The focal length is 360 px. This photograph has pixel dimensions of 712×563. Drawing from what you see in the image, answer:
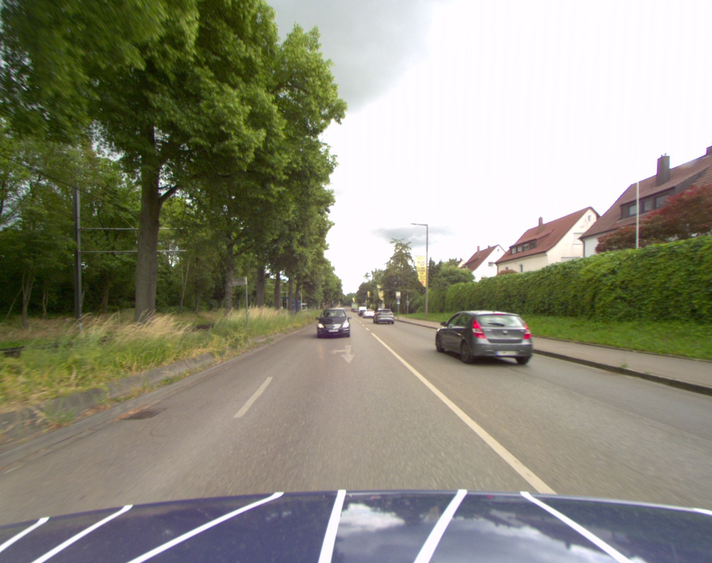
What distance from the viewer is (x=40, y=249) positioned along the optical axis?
20673 mm

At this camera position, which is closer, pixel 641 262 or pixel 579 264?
pixel 641 262

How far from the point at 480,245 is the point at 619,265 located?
55663 mm

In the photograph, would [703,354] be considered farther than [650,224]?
No

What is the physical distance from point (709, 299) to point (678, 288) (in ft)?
3.69

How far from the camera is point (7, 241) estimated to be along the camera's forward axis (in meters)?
18.7

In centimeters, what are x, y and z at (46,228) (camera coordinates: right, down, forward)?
(-1833, -308, 2073)

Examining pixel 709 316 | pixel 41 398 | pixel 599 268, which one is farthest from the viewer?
pixel 599 268

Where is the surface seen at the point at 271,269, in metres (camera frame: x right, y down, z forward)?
(-6.27, -0.82, 26.10)

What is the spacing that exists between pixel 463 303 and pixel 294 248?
726 inches

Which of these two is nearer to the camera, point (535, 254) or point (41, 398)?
point (41, 398)

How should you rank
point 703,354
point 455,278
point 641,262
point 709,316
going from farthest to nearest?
point 455,278, point 641,262, point 709,316, point 703,354

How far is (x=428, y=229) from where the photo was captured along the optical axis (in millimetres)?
42101

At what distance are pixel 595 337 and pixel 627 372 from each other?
228 inches

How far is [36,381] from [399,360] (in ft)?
27.4

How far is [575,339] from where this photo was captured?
48.2 ft

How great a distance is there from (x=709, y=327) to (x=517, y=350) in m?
7.70

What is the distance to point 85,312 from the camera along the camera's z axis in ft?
93.4

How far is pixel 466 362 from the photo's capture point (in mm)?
10654

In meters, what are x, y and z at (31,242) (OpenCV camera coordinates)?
(-18.37, -2.12, 19.69)

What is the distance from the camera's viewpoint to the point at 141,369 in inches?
281

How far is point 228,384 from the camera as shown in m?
7.93

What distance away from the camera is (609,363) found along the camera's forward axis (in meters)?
9.80
